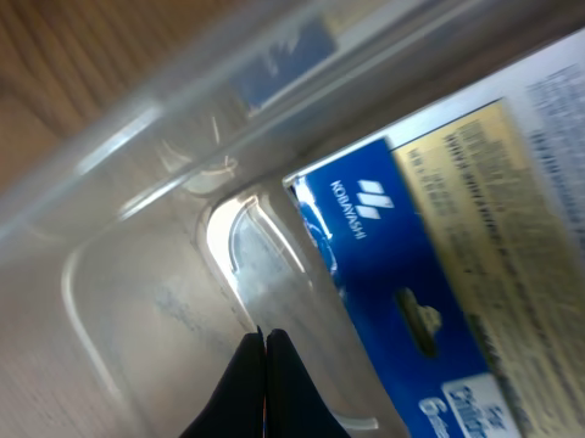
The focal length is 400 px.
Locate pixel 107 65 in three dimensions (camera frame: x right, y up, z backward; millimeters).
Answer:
(-73, 61, -150)

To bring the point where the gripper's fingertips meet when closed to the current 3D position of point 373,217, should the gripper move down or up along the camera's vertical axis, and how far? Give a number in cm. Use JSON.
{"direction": "up", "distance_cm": 3.5}

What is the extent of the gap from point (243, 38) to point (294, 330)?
0.110m

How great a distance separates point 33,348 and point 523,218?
0.716 ft

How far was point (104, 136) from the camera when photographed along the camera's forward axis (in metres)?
0.157

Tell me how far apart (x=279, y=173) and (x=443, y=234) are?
63 millimetres

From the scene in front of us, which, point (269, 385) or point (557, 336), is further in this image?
point (557, 336)

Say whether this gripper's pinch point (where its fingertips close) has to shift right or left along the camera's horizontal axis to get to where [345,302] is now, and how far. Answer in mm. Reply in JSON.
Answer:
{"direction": "right", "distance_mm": 22}

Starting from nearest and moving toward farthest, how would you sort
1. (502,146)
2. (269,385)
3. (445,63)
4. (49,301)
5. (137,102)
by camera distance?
(269,385) < (502,146) < (445,63) < (137,102) < (49,301)

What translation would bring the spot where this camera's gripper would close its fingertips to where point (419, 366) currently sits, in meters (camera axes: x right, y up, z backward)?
(0.042, -0.006, -0.017)

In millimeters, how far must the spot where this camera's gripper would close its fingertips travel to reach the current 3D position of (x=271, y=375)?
27

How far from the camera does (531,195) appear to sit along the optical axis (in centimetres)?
9.7

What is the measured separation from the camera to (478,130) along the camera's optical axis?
0.097m

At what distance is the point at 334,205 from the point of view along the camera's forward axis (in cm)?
10.9

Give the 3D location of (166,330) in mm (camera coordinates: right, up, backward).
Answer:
(-55, -49, -170)

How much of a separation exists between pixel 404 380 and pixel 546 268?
0.154 feet

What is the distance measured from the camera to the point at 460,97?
0.097 meters

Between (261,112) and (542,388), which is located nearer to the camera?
(542,388)

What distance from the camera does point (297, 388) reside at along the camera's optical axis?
0.064 metres

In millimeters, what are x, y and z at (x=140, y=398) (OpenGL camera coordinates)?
(-71, -85, -181)

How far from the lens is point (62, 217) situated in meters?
0.170

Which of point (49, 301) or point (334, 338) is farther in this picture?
point (49, 301)

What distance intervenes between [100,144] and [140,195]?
1.08 inches

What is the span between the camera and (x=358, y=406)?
0.157 meters

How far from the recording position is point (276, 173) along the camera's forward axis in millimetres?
145

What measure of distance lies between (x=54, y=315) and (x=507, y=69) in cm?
20.4

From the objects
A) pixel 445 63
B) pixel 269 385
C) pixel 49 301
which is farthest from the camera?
pixel 49 301
